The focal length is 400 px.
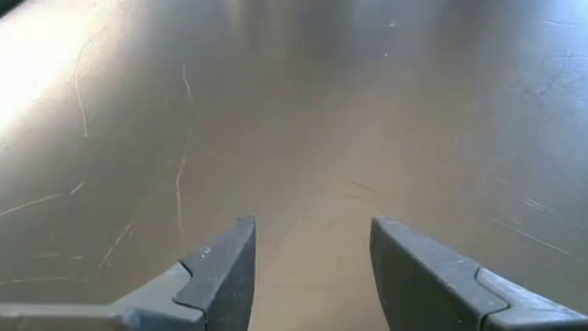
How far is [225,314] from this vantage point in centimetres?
7.1

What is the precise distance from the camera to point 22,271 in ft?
0.753

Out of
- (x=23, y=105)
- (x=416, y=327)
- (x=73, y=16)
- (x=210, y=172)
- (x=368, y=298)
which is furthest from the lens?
(x=73, y=16)

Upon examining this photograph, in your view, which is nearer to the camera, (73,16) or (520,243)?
(520,243)

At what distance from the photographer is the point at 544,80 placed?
28.2 cm

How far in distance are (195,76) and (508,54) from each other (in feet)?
0.772

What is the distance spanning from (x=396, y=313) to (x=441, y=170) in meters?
0.176

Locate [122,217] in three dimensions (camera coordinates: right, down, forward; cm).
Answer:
(-11.0, 3.3, 24.6)

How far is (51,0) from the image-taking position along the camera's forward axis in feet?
1.266

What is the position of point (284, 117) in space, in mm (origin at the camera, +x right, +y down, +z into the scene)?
(-7, -34, 280)

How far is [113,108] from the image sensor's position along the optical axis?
29.7cm

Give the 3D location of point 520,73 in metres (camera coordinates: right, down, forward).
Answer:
(0.159, -0.065, 0.287)

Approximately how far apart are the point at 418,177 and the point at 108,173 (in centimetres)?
20.5

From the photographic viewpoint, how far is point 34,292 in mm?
222

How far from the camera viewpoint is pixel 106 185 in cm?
26.0

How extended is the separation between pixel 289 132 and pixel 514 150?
142mm

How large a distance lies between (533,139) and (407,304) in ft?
0.723

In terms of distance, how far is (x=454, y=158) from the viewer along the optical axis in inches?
9.96

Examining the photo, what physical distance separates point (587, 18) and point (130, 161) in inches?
13.96

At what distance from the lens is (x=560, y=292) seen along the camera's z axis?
0.679 feet

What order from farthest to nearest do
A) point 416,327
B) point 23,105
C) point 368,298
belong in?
point 23,105, point 368,298, point 416,327

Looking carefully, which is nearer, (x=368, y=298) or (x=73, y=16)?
(x=368, y=298)
